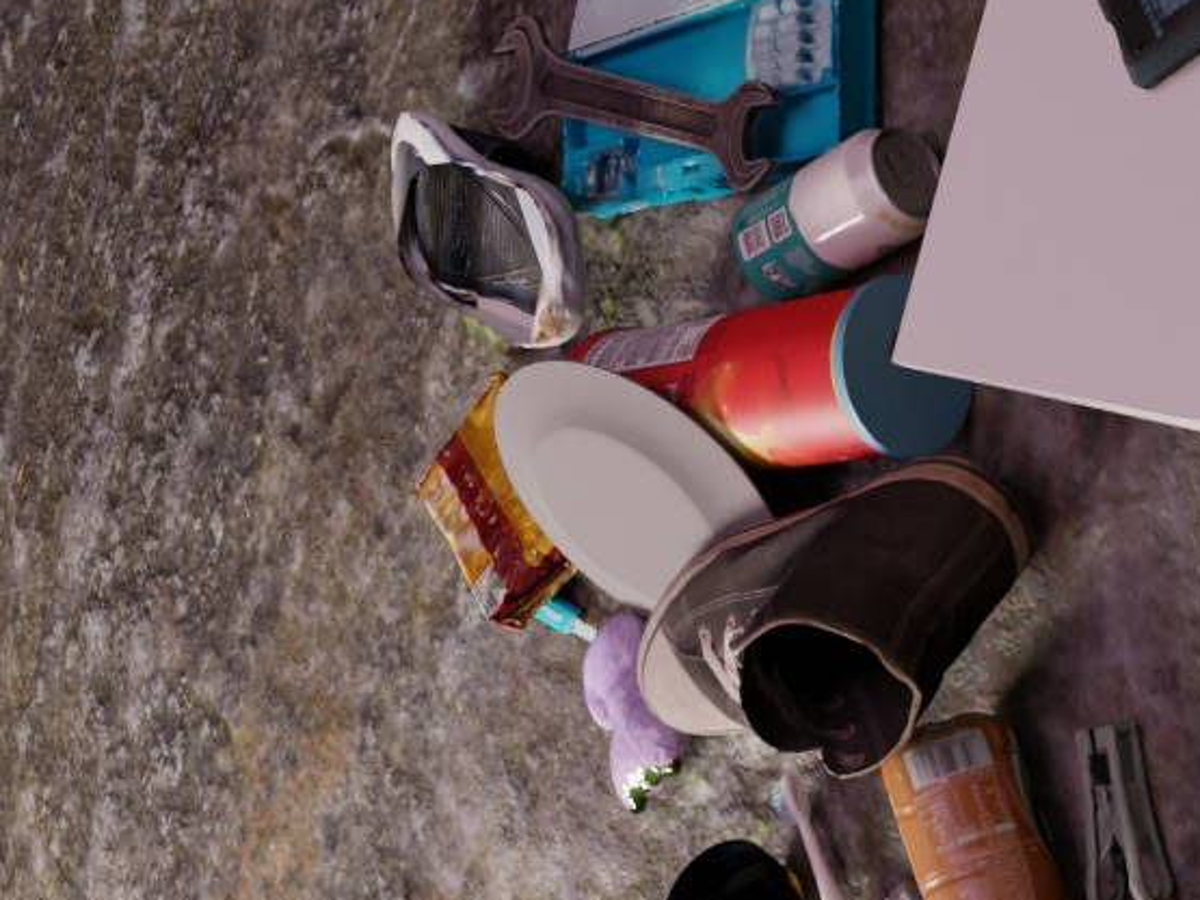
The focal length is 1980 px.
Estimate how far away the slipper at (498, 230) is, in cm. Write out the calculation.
Opposite edges: (401, 114), (571, 339)
Actual span across the view: about 16.2 cm
Span in pixels = sqrt((571 - 401)^2 + (339 - 114)^2) = 282 px
Distance from the camera = focal length * actual span / span in pixels = 1980 * 16.2 / 282 = 113.7 cm
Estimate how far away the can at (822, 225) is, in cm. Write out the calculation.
Opposite edges: (739, 267), (938, 158)
Actual span across the view: about 10.6 cm
Span in pixels = sqrt((938 - 739)^2 + (267 - 158)^2) = 227 px
Distance from the camera = focal length * actual span / span in pixels = 1980 * 10.6 / 227 = 92.5 cm
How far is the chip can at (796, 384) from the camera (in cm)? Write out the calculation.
Opposite edges: (568, 357), (909, 290)
Actual span across the view: about 16.5 cm
Span in pixels = sqrt((909 - 568)^2 + (357 - 290)^2) = 348 px
Distance from the camera = focal length * actual span / span in pixels = 1980 * 16.5 / 348 = 93.9 cm
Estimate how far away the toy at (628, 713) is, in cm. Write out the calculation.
Opposite edges: (605, 620), (657, 786)
Actual span across the view: about 9.1 cm
Span in pixels = sqrt((657 - 605)^2 + (786 - 620)^2) = 174 px
Distance from the camera = focal length * actual span / span in pixels = 1980 * 9.1 / 174 = 103.6 cm
